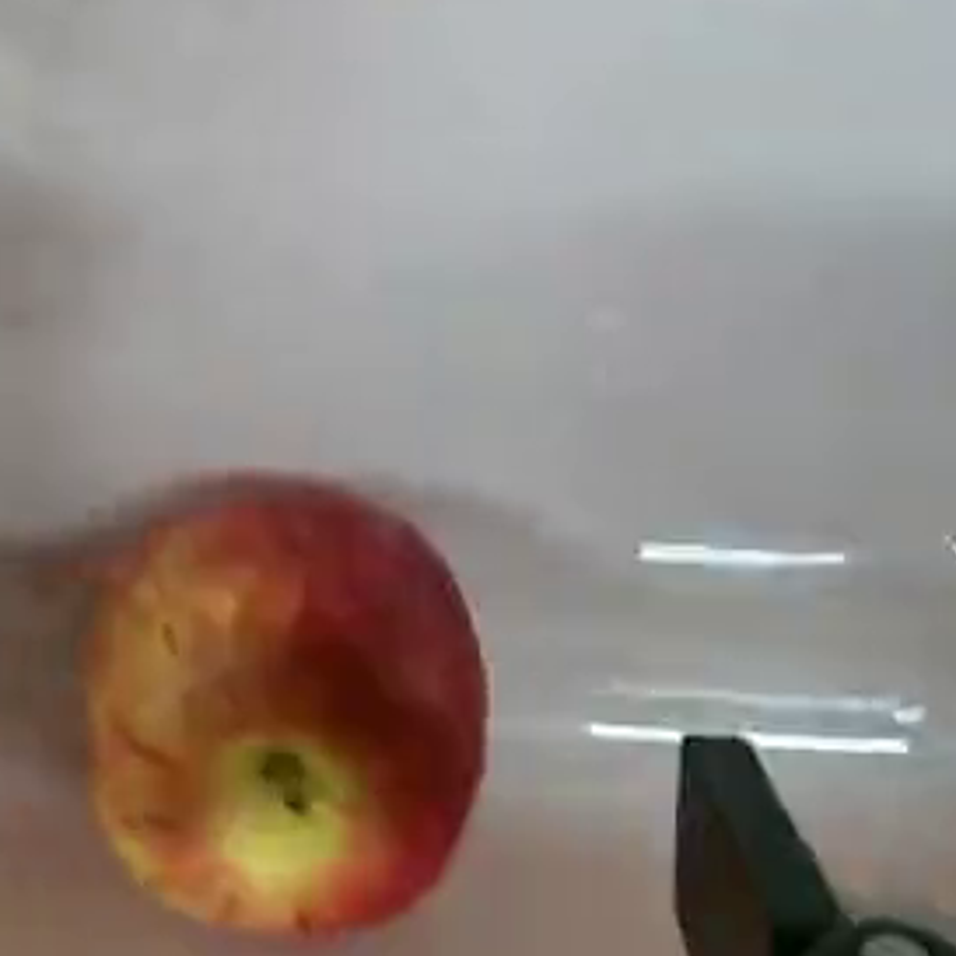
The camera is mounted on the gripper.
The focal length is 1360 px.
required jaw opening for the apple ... 6 cm.
